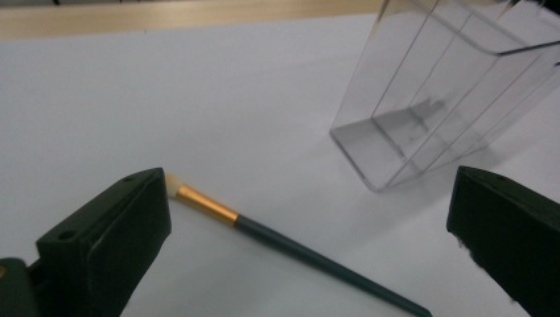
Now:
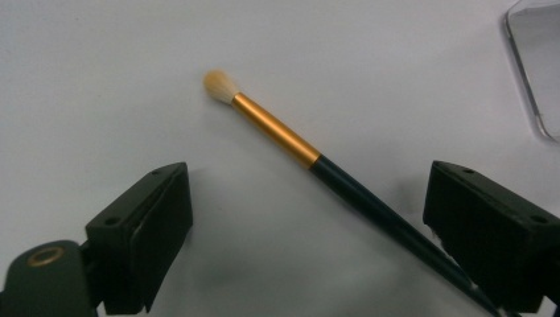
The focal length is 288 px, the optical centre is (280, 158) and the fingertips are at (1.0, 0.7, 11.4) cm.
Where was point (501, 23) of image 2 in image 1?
[330, 134]
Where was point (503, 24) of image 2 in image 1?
[331, 135]
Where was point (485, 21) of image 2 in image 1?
[322, 135]
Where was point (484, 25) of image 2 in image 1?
[322, 137]
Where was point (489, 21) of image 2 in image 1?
[324, 135]
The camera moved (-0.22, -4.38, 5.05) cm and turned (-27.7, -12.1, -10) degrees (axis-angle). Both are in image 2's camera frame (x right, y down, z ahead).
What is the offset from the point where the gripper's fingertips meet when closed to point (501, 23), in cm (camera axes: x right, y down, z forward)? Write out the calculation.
Match in image 1: (330, 134)
Lens distortion: small
Corrected for the turn = (330, 134) rotated by (27.7, 12.1, 10) degrees = (431, -14)
Disparity in x = 431 - 501 = -70 px
Pixels from centre = 431 - 280 = 151 px
Depth = (focal length * move right - pixels from centre * move ahead) / disparity = (288 * (-0.22) - 151 * 5.05) / (-70) = (-63.36 - 762.55) / (-70) = -825.91 / (-70) = 11.8 cm
Right of the camera: about 9.2 cm
Down from the camera: about -5.6 cm
Offset = (right, down, depth) - fingertips = (9.2, -5.6, 11.8) - (1.0, 0.7, 11.4) = (8.2, -6.3, 0.4) cm
Would the fingertips close on that exact spot? no
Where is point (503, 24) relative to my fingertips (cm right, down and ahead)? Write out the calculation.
Match in image 1: (331, 135)
Lens distortion: small
Corrected for the turn = (331, 135) rotated by (27.7, 12.1, 10) degrees = (432, -12)
Disparity in x = 432 - 503 = -71 px
Pixels from centre = 432 - 280 = 152 px
Depth = (focal length * move right - pixels from centre * move ahead) / disparity = (288 * (-0.22) - 152 * 5.05) / (-71) = (-63.36 - 767.6) / (-71) = -830.96 / (-71) = 11.7 cm
Right of the camera: about 9.2 cm
Down from the camera: about -5.5 cm
Offset = (right, down, depth) - fingertips = (9.2, -5.5, 11.7) - (1.0, 0.7, 11.4) = (8.2, -6.2, 0.3) cm
Would the fingertips close on that exact spot? no
